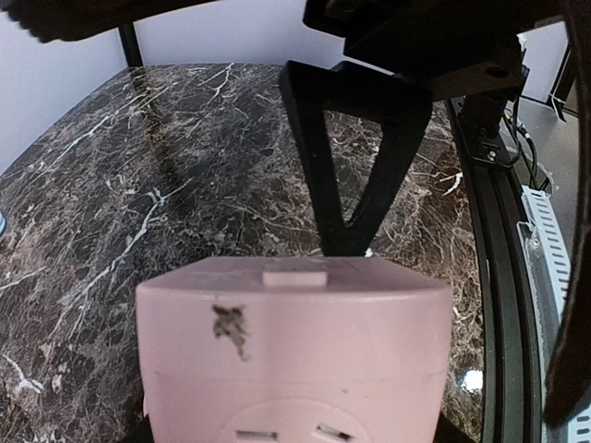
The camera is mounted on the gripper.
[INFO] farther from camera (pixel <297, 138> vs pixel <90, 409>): Pixel <90, 409>.
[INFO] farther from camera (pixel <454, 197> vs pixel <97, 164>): Pixel <97, 164>.
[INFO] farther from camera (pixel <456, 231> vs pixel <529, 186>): Pixel <529, 186>.
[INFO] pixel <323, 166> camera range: 114 mm.
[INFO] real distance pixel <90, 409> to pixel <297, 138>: 244 mm.
